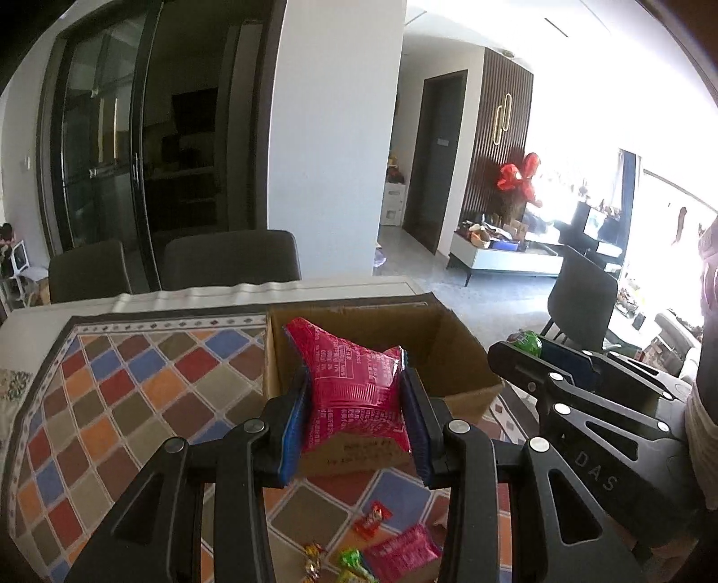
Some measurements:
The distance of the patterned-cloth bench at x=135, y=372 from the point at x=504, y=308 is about 2.43 m.
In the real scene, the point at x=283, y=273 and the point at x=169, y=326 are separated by 0.31 m, point to point.
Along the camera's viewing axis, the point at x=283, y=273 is 0.68 m out.
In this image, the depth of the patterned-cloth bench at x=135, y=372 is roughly 0.36 m.
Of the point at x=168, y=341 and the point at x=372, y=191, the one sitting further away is the point at x=372, y=191.
